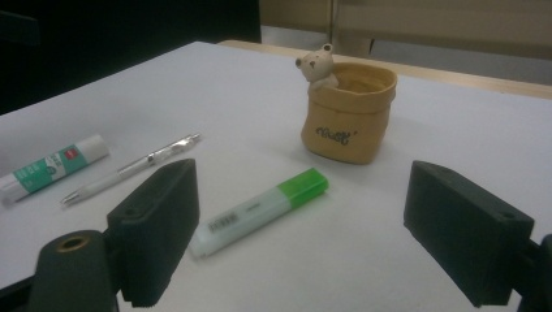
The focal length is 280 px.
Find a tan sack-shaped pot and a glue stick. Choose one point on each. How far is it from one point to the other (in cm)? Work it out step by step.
Tan sack-shaped pot: at (350, 112), depth ≈ 24.0 cm
Glue stick: at (52, 167), depth ≈ 28.3 cm
Offset across the image ≈ 29.3 cm
Depth offset = 28.3 - 24.0 = 4.3 cm
Straight-line distance = √(offset across the image² + depth offset²) = √(29.3² + 4.3²) = 29.6 cm
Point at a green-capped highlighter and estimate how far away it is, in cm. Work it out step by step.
Pixel: (259, 211)
Edges: (251, 200), (263, 225)
Size in pixels = √((263 - 251)² + (225 - 200)²) = 28 px
Real size ≈ 2.1 cm
Distance = focal length × real size / size in pixels = 280 × 2.1 / 28 = 21.0 cm
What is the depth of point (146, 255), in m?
0.065
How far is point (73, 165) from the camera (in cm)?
29.5
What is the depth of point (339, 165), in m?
0.278
